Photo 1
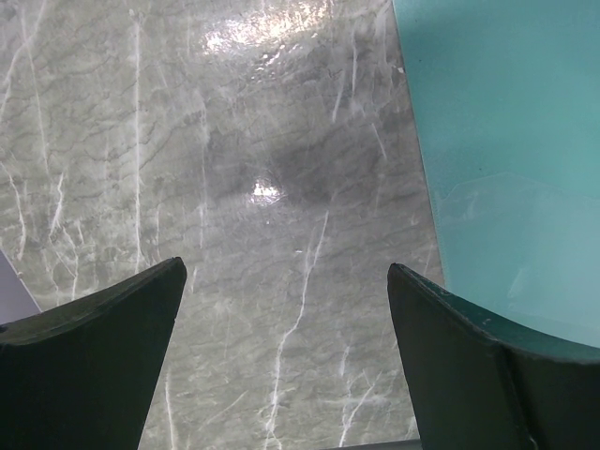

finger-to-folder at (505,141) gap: 0.131 m
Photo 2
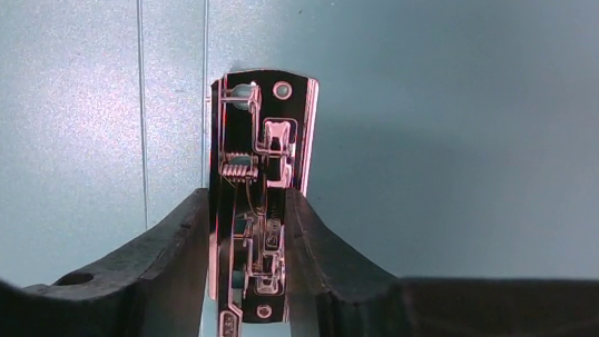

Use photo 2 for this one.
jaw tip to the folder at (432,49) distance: 0.076 m
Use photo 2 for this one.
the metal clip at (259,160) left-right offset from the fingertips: 0.005 m right
